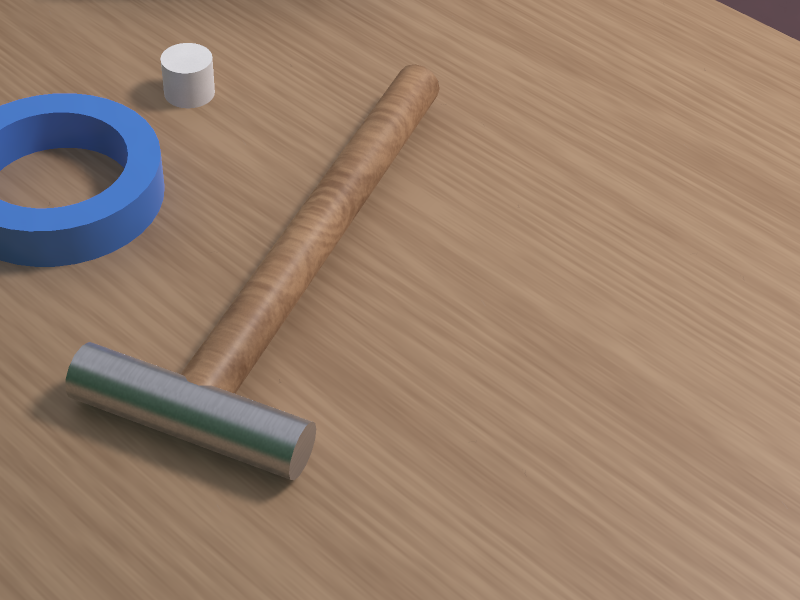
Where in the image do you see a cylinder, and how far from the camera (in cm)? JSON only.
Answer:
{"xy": [187, 75], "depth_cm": 77.1}

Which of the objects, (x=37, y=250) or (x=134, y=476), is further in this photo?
(x=37, y=250)

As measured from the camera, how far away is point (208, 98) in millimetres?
789

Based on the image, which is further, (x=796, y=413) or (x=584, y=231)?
(x=584, y=231)

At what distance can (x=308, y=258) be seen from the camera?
0.675 meters

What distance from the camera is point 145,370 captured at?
614 millimetres

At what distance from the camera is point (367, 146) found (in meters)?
0.729

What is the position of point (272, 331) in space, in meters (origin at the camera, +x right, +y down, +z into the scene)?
(-0.059, 0.015, 0.649)

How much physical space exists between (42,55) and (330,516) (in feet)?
1.207

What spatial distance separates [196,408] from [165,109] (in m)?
0.243

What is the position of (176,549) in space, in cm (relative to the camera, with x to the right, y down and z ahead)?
(-9.3, 10.3, 58.1)

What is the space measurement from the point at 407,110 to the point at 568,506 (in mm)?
254

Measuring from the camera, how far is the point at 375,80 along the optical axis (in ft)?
2.661

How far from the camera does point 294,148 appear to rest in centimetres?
76.5

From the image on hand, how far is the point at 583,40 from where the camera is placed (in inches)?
33.32

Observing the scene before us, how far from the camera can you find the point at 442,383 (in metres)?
0.650

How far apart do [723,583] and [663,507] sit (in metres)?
0.043

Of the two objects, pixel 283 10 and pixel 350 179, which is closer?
pixel 350 179
